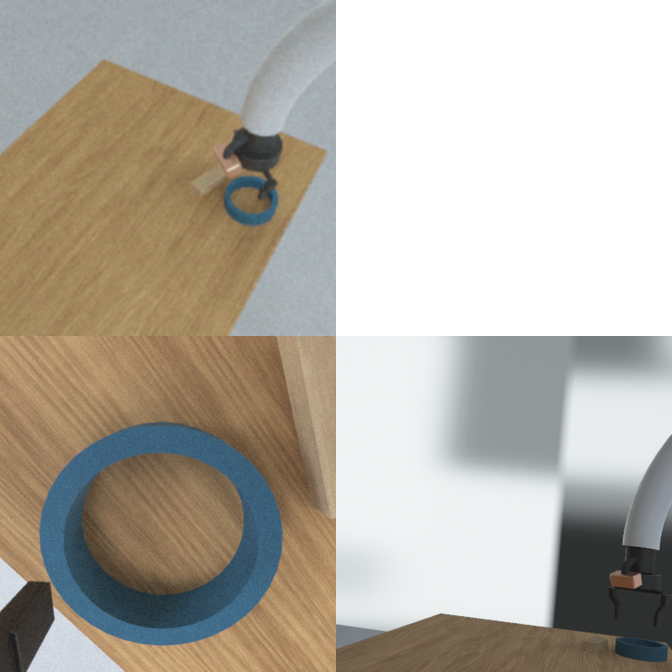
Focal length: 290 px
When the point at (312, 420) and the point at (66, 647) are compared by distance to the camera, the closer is the point at (312, 420).
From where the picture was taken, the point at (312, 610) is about 15.0 cm away.
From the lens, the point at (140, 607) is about 13.6 cm away.
